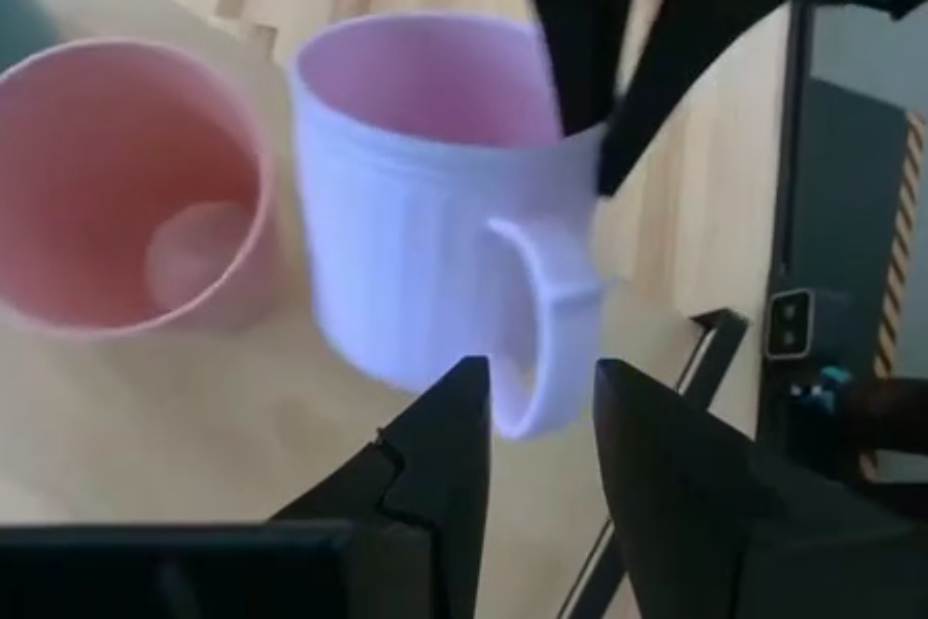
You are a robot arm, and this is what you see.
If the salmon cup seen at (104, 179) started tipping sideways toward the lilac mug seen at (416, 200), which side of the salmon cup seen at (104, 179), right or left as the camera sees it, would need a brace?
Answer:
right
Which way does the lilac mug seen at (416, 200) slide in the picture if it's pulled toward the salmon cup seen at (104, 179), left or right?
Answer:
left
